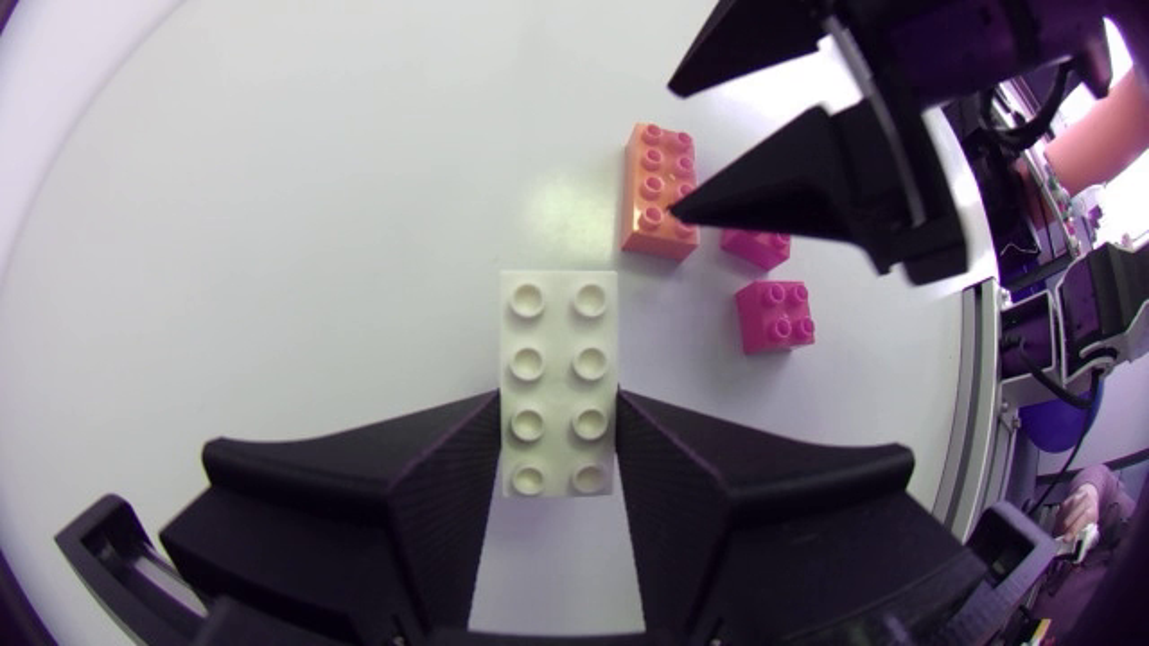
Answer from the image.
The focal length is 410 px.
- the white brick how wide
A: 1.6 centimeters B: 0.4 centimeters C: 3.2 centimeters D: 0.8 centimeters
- C: 3.2 centimeters
